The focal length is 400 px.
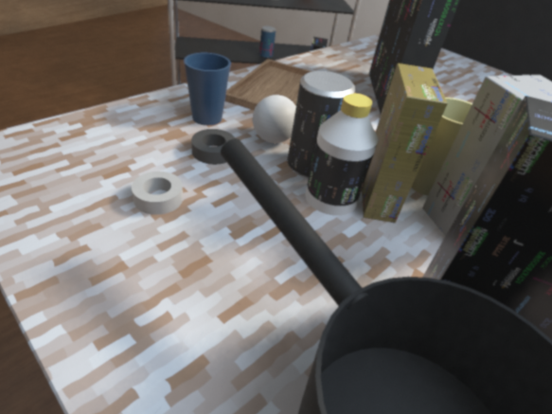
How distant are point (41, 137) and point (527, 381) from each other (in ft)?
1.935

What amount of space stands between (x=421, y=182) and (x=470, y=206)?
8.37 inches

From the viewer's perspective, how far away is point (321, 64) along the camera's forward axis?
2.747 feet

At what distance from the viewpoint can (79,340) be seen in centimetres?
32.5

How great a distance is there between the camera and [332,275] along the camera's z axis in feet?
0.935

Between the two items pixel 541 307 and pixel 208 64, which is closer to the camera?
pixel 541 307

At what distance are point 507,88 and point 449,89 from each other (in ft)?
1.547

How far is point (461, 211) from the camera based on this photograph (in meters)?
0.342

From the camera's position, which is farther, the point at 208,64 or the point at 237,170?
the point at 208,64

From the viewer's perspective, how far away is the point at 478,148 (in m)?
0.416

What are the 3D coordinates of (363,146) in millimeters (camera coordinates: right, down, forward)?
(91, -64, 423)

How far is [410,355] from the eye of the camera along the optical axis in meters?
0.348

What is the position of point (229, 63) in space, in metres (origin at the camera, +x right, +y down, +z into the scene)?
(-0.065, -0.201, 0.564)

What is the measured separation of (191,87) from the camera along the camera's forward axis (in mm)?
564

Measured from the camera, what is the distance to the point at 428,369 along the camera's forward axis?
34.1cm

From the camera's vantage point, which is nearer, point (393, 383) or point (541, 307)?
point (541, 307)

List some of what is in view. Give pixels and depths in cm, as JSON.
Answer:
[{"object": "can", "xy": [312, 113], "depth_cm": 47.1}, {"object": "bottle", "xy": [342, 157], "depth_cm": 42.9}]

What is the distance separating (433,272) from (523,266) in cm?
8.4
